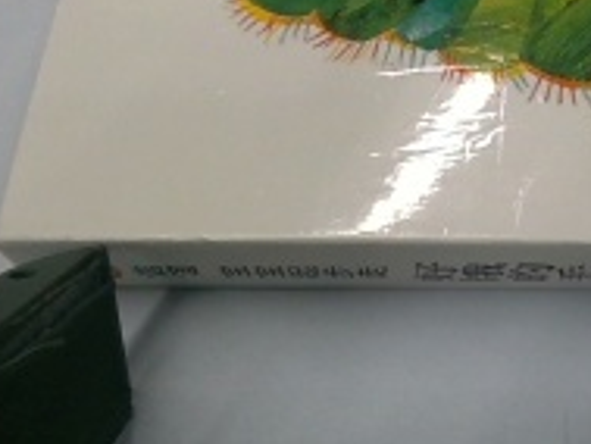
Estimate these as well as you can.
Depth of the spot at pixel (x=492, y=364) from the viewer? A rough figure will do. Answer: It's roughly 0.09 meters from the lens.
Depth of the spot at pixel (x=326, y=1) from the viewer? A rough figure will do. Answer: It's roughly 0.11 meters from the lens.
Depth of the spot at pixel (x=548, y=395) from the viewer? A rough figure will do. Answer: It's roughly 0.09 meters from the lens.
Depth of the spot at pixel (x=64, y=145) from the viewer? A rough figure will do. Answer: It's roughly 0.10 meters from the lens.
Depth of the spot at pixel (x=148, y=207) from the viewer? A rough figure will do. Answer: It's roughly 0.10 meters from the lens.
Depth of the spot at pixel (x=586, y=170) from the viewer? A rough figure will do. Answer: It's roughly 0.09 meters from the lens.
